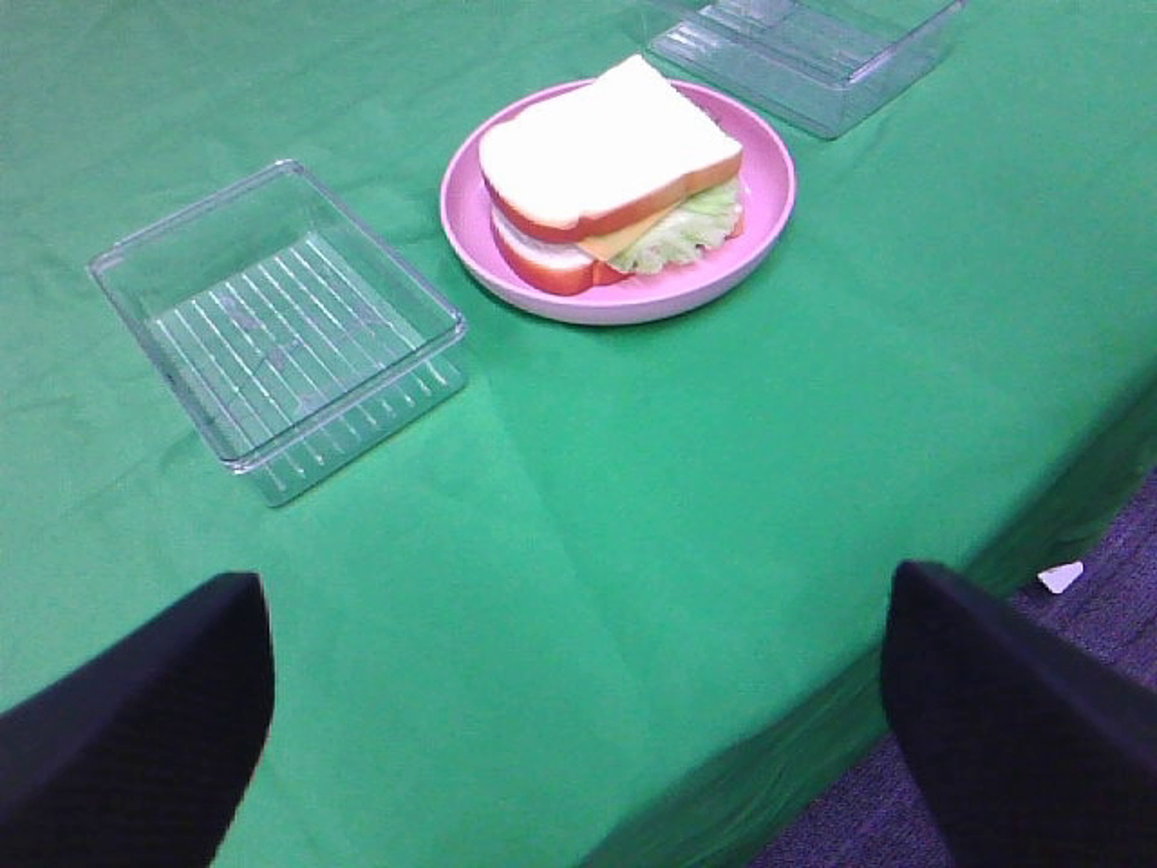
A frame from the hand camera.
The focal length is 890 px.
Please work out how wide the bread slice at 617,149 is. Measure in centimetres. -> From the image, the width of the bread slice at 617,149 is estimated at 13.3 cm.
